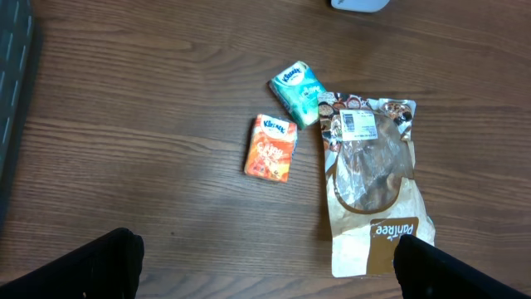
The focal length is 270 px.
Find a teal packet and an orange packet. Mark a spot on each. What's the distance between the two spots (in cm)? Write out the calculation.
Teal packet: pixel (295, 86), depth ≈ 33.8 cm
Orange packet: pixel (274, 138), depth ≈ 32.0 cm
Offset across the image ≈ 7.1 cm
Depth offset = 33.8 − 32.0 = 1.8 cm
Distance = √(offset across the image² + depth offset²) = √(7.1² + 1.8²) = 7.3 cm
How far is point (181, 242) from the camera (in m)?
0.311
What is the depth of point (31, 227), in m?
0.281
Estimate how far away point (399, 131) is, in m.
0.361
